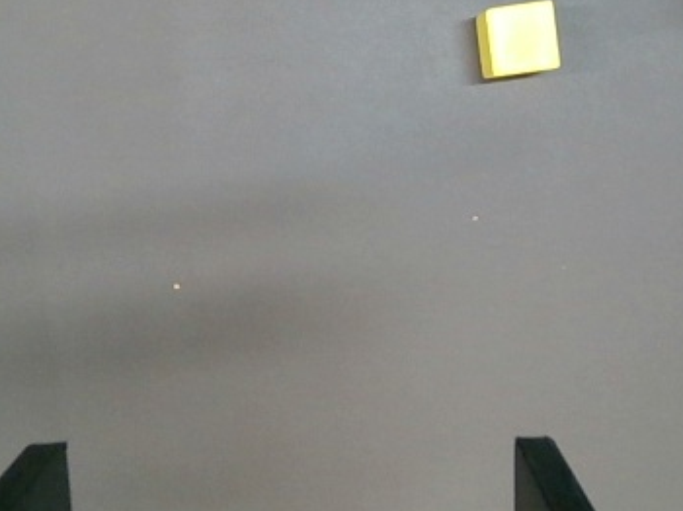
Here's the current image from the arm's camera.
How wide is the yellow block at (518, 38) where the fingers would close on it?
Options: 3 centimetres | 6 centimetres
6 centimetres

